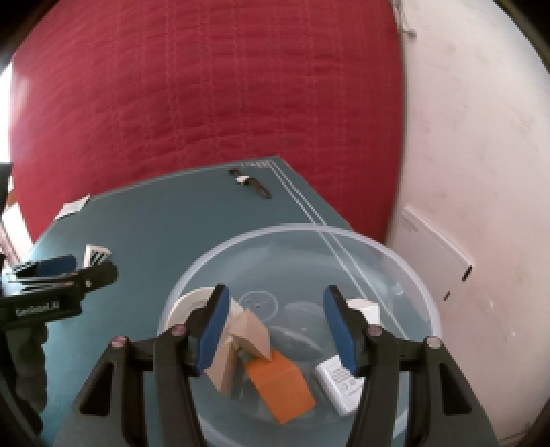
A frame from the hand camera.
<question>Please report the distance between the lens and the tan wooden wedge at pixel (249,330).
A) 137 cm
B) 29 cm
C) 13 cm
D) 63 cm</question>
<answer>C</answer>
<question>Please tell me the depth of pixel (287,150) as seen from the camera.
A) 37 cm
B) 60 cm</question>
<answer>B</answer>
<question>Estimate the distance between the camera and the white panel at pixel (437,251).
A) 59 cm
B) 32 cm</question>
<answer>A</answer>
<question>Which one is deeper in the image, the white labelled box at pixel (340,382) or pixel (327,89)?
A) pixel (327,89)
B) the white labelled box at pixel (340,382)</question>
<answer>A</answer>
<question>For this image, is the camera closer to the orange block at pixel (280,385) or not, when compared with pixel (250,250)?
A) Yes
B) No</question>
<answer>A</answer>
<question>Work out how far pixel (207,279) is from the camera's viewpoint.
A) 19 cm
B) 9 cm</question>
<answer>A</answer>
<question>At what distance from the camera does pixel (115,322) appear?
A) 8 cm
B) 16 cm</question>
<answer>B</answer>
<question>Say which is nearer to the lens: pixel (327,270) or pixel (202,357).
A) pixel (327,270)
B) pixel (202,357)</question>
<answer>B</answer>
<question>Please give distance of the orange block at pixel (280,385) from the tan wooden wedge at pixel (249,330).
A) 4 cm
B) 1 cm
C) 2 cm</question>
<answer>A</answer>
